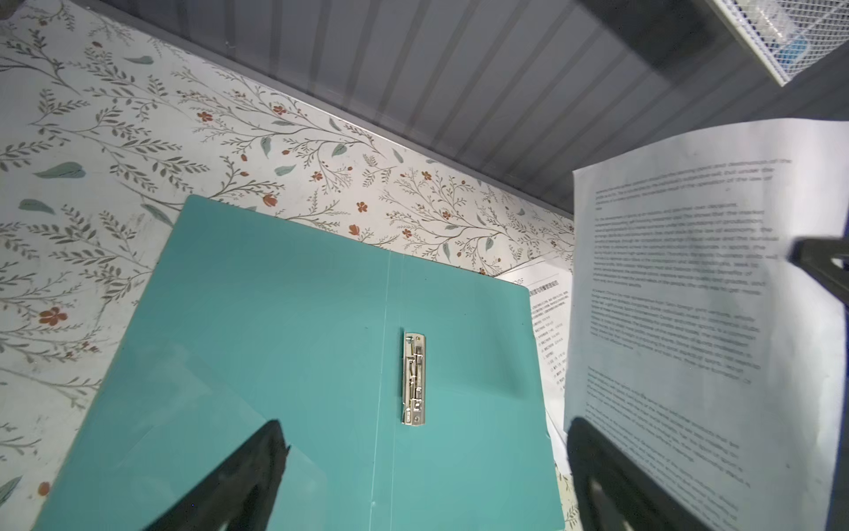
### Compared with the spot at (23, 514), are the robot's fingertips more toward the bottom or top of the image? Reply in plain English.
The robot's fingertips are nearer the top of the image than the spot at (23, 514).

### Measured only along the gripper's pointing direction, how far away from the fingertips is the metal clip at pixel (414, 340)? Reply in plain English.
Projected onto the approach axis, the distance from the fingertips to the metal clip at pixel (414, 340) comes to 23.6 cm.

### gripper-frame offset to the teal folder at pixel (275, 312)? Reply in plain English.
In the end effector's own frame, reaching the teal folder at pixel (275, 312) takes a move of 15.6 cm left, 9.6 cm down and 20.4 cm forward.

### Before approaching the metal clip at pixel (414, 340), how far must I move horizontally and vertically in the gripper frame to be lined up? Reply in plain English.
The alignment correction needed for the metal clip at pixel (414, 340) in gripper coordinates is 1.0 cm left and 15.9 cm down.

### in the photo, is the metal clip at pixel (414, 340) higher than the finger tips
Yes.

